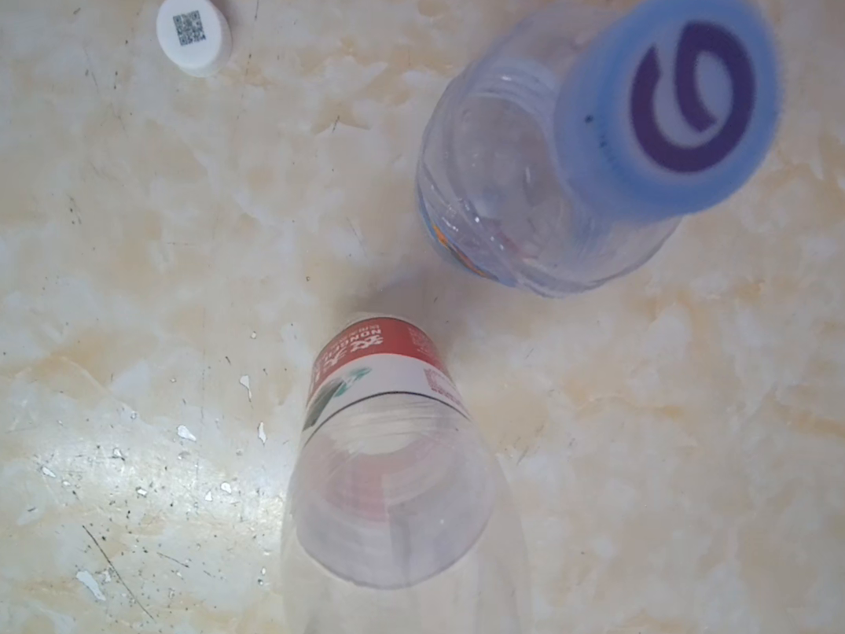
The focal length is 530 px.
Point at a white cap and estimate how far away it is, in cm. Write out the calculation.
Position in the image: (192, 23)
Edge pixels: (169, 58), (218, 9)
Size in the image = √((218 − 169)² + (58 − 9)²) = 69 px
True size ≈ 3.0 cm
Distance = focal length × true size / size in the image = 530 × 3.0 / 69 = 23.0 cm
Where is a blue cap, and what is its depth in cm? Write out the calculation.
Position in the image: (669, 101)
Edge pixels: (610, 26), (733, 191)
Size in the image = √((733 − 610)² + (191 − 26)²) = 206 px
True size ≈ 3.1 cm
Distance = focal length × true size / size in the image = 530 × 3.1 / 206 = 8.0 cm
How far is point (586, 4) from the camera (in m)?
0.251
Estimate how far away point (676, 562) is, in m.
0.323
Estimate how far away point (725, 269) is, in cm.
28.3
